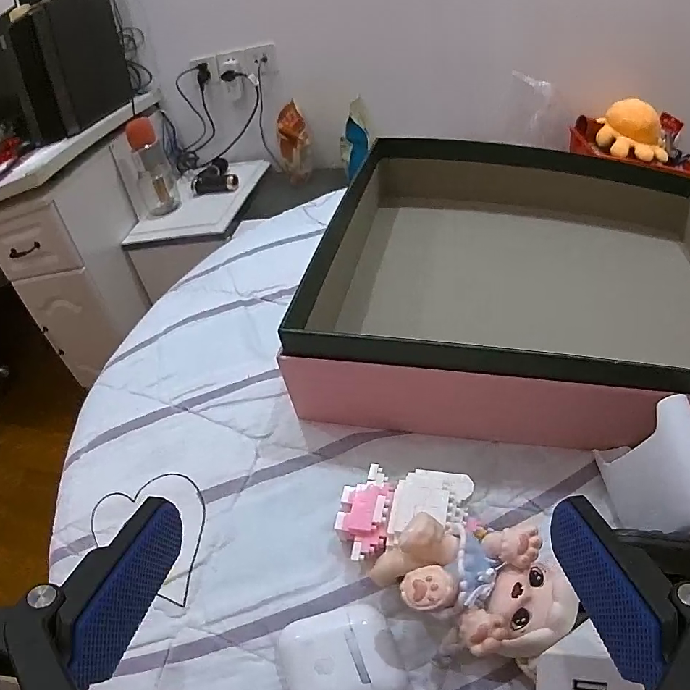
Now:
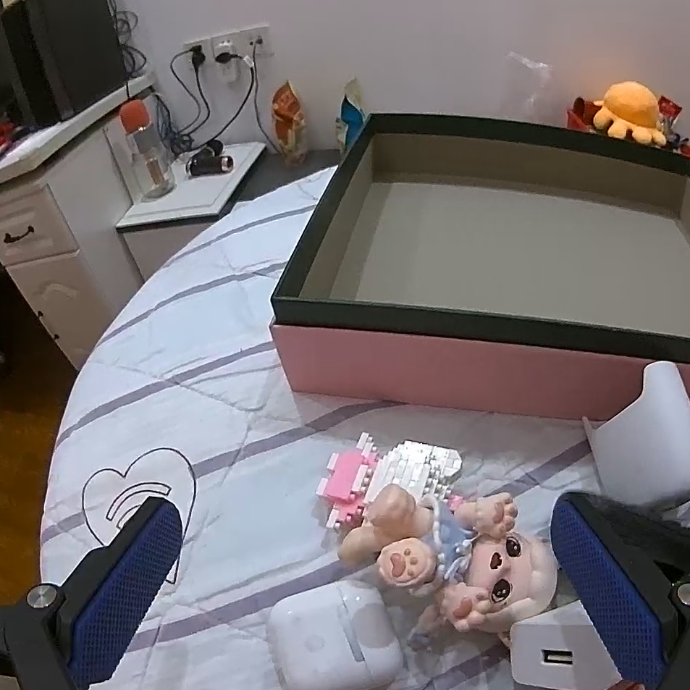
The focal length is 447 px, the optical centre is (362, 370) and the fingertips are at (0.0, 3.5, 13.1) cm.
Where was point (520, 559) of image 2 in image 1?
[542, 589]
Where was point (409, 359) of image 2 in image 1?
[417, 391]
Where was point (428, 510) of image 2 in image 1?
[456, 538]
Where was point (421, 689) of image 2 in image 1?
out of view
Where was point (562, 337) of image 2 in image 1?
[573, 370]
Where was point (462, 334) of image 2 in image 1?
[471, 368]
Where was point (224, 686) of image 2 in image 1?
out of view
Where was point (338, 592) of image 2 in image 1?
[345, 617]
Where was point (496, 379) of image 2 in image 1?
[505, 410]
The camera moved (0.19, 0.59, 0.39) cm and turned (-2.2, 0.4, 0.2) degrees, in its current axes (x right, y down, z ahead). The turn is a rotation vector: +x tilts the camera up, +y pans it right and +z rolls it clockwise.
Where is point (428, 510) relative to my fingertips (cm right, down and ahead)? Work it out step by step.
Match in image 1: (456, 538)
Lens distortion: too large to triangulate
Estimated depth ≈ 14.3 cm
Right of the camera ≈ 2.2 cm
Down from the camera ≈ 4.7 cm
Offset = (right, down, depth) - fingertips = (2.2, 4.7, 14.3) - (0.0, 3.5, 13.1) = (2.2, 1.2, 1.2) cm
If I closed now, would that point be between the fingertips? maybe
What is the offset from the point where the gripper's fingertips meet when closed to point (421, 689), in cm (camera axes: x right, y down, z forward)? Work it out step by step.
Match in image 1: out of view, so can't triangulate
Estimated depth ≈ 13.0 cm
Right of the camera ≈ 2.2 cm
Down from the camera ≈ 11.5 cm
Offset = (right, down, depth) - fingertips = (2.2, 11.5, 13.0) - (0.0, 3.5, 13.1) = (2.2, 8.0, -0.1) cm
If I closed now, would that point be between the fingertips? no
